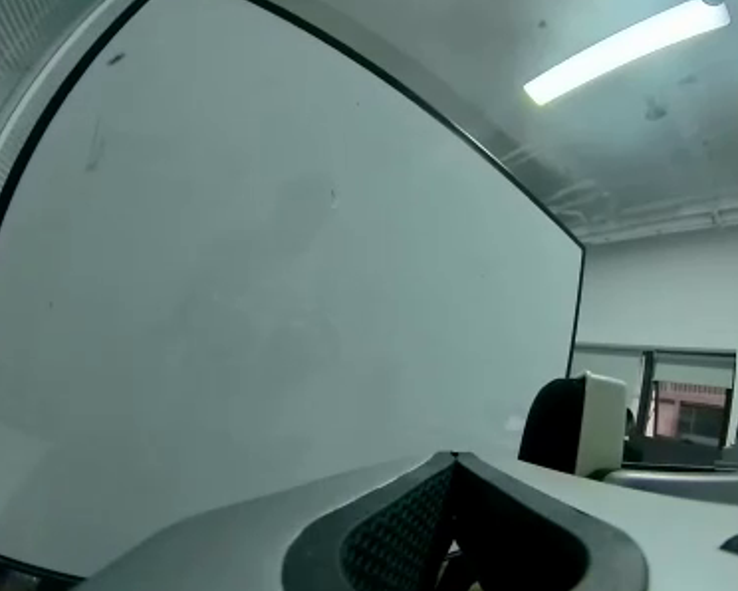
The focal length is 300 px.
- nearer to lens (point (235, 407) / point (469, 266)): point (235, 407)
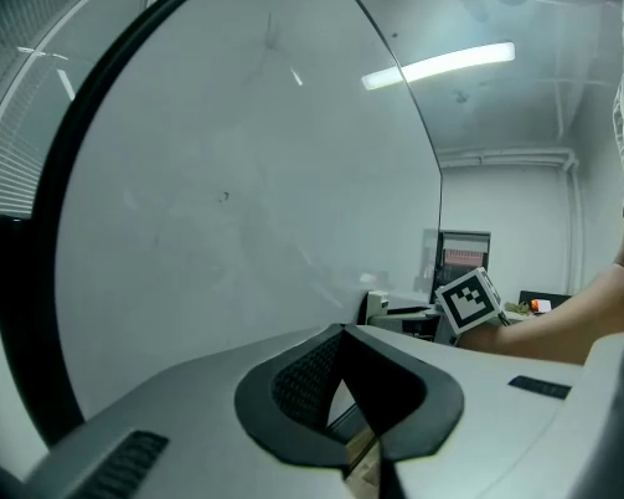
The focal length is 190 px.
- nearer to lens (point (178, 164) / point (279, 135)): point (178, 164)
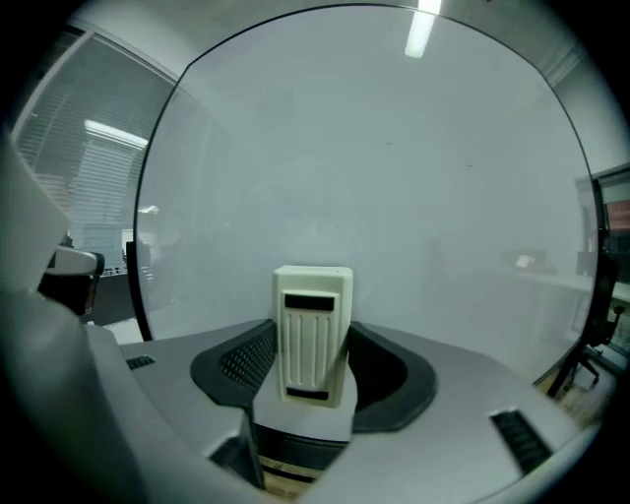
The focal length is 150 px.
- nearer to lens (point (189, 184) / point (424, 318)): point (424, 318)
